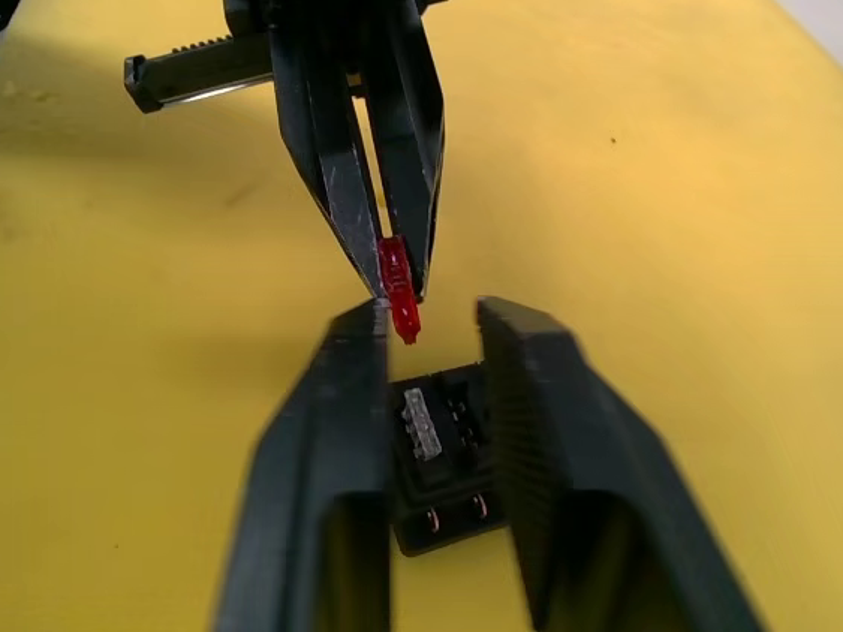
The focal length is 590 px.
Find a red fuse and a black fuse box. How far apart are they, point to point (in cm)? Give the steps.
Red fuse: pixel (393, 261), depth ~ 11.8 cm
Black fuse box: pixel (446, 500), depth ~ 16.6 cm
Offset across the image ~ 6.9 cm
Depth offset = 16.6 - 11.8 = 4.8 cm
Total distance = sqrt(offset across the image**2 + depth offset**2) = sqrt(6.9**2 + 4.8**2) = 8.4 cm
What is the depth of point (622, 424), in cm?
6.9
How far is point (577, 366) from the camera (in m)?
0.074
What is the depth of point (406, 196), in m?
0.128
